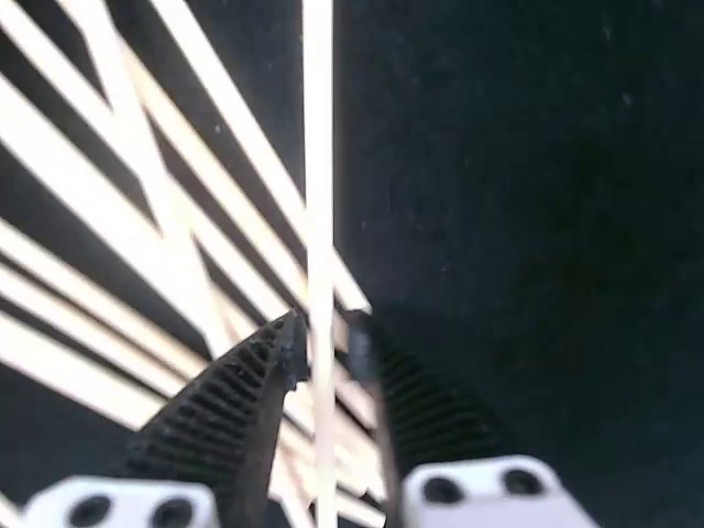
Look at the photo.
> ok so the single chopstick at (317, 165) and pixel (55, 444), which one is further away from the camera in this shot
pixel (55, 444)
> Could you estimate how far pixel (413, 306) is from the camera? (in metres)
0.138
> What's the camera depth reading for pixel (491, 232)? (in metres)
0.130
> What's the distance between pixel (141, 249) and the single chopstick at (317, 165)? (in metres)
0.051
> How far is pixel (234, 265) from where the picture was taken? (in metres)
0.132
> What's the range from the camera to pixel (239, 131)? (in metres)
0.117
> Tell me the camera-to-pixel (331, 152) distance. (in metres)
0.120
